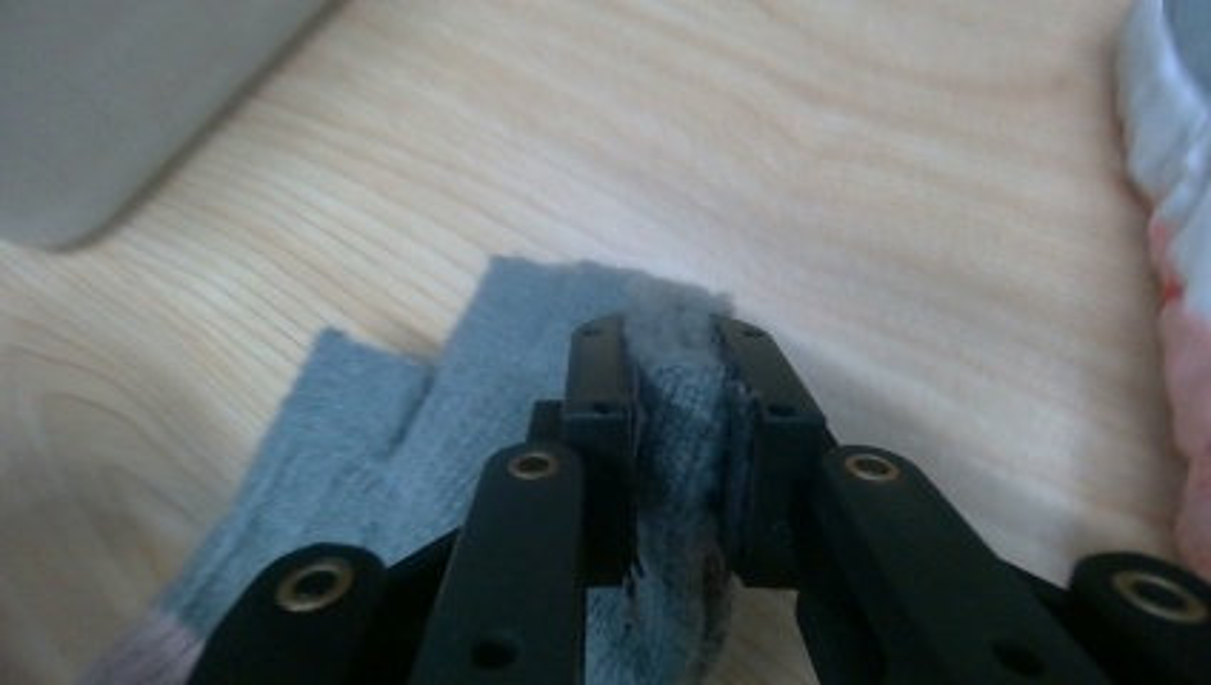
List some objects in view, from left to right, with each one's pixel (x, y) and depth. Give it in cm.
gray plastic object: [98, 98], 18.7 cm
white and pink fabric: [1163, 69], 13.2 cm

